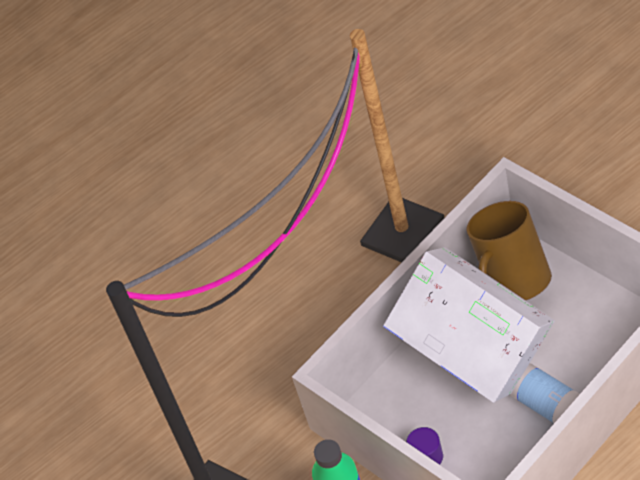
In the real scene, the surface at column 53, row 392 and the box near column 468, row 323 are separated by two feet, point to point.
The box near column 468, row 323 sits seven feet from the camera.
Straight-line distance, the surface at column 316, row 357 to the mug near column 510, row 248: one foot.
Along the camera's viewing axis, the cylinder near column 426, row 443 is seven feet out.
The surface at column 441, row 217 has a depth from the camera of eight feet.
